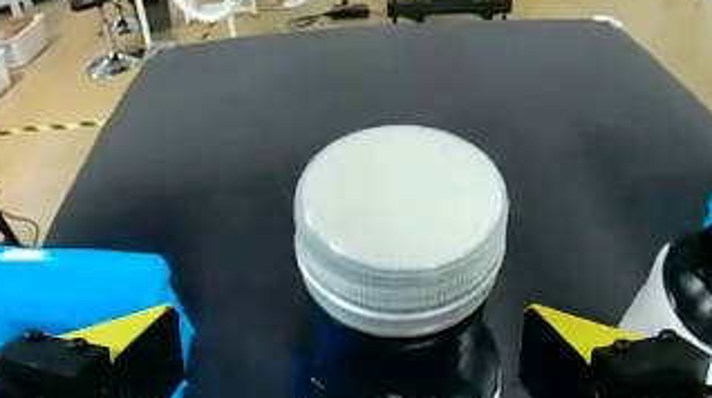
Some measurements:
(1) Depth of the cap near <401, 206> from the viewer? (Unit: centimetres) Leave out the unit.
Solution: 8.1
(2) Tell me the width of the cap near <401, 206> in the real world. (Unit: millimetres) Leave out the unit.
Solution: 36
